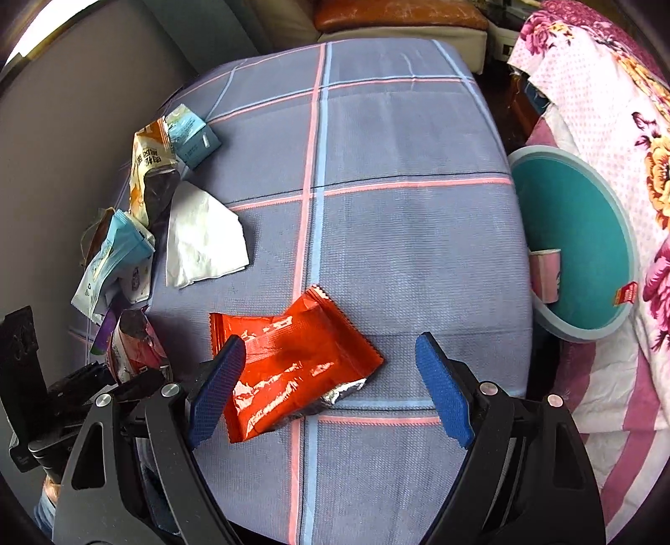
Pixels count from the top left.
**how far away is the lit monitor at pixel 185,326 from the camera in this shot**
no lit monitor in this image

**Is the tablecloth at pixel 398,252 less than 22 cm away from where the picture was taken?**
yes

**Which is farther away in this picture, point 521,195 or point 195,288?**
point 521,195

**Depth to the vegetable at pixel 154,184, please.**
vegetable not visible

